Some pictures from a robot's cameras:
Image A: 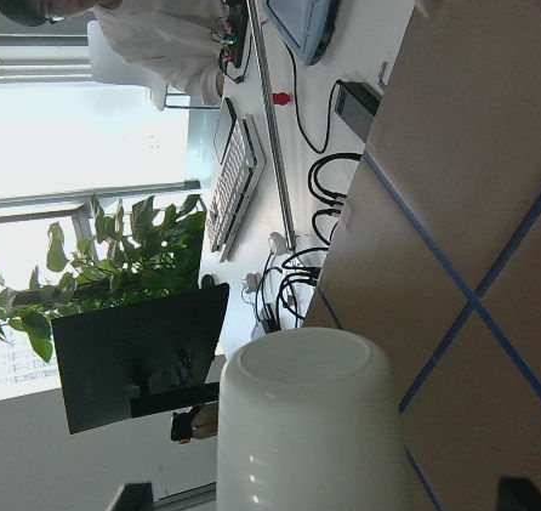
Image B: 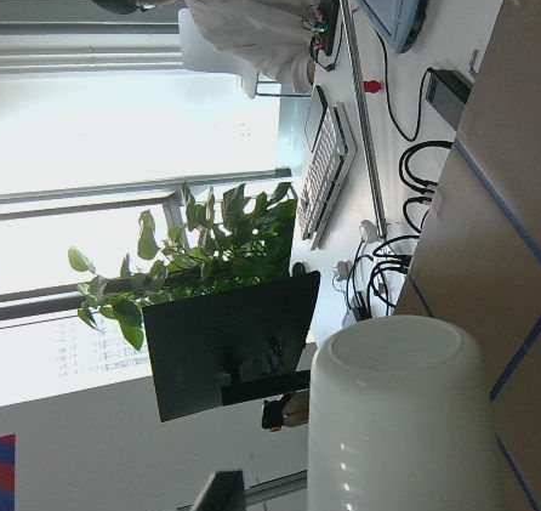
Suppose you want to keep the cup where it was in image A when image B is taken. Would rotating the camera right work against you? No.
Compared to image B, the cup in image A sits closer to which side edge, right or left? Left.
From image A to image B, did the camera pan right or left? Left.
